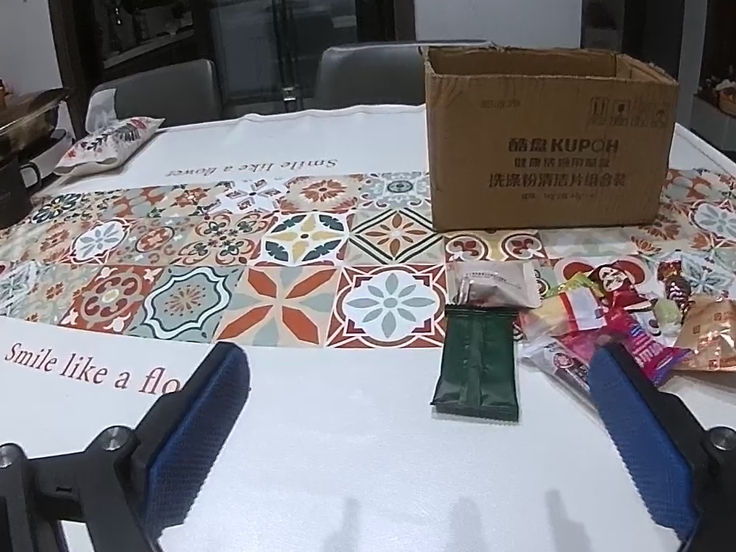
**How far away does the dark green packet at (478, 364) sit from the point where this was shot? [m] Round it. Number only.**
0.27

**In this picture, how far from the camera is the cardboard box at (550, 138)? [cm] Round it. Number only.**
36

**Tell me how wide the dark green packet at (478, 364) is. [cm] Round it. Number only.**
5

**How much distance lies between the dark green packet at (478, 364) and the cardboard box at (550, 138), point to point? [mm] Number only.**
202

